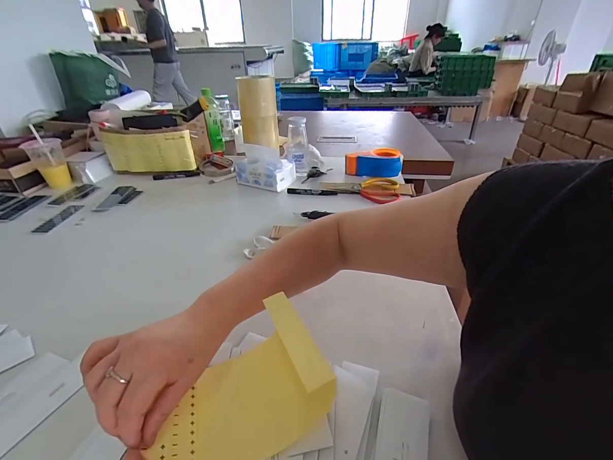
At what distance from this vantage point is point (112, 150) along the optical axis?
0.846 m

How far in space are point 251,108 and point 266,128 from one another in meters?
0.069

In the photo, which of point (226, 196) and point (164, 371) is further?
point (226, 196)

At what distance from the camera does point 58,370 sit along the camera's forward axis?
379 millimetres

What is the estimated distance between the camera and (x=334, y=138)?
120.6 centimetres

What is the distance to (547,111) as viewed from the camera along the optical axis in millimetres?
2183

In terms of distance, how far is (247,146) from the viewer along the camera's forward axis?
804 millimetres

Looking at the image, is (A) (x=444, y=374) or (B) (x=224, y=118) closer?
(A) (x=444, y=374)

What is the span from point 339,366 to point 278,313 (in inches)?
4.64

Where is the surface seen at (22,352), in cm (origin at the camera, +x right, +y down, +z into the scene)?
(-37.5, 16.2, 40.0)

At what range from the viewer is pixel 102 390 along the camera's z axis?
0.248 m

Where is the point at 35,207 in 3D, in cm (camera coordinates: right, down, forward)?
(-66.7, -5.6, 74.6)

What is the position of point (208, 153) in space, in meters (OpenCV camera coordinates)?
(-0.319, -0.248, 0.986)

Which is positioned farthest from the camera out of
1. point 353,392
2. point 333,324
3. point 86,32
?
point 86,32

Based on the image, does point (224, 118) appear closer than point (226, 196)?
No

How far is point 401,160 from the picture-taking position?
85.4 centimetres

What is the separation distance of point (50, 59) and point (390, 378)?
5.123 feet

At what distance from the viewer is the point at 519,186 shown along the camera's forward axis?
0.791ft

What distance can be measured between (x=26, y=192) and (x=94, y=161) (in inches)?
7.09

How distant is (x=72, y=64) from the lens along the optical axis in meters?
1.156

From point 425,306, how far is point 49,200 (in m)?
0.906

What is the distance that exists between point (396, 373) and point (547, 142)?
2532mm

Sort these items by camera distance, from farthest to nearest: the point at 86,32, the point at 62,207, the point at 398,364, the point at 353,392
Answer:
1. the point at 86,32
2. the point at 62,207
3. the point at 398,364
4. the point at 353,392
